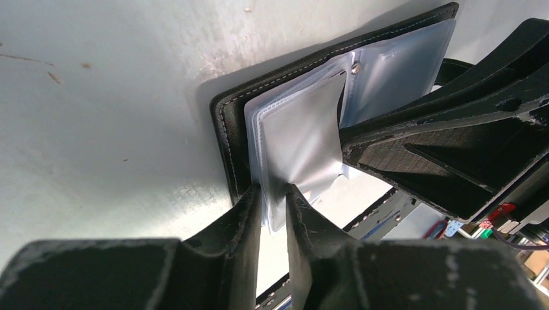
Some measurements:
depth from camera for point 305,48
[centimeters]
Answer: 12.0
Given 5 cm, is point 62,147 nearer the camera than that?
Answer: no
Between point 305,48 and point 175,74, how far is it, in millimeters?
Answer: 57
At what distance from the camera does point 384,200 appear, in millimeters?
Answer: 325
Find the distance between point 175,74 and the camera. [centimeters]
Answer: 9.2
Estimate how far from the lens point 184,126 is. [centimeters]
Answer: 10.6
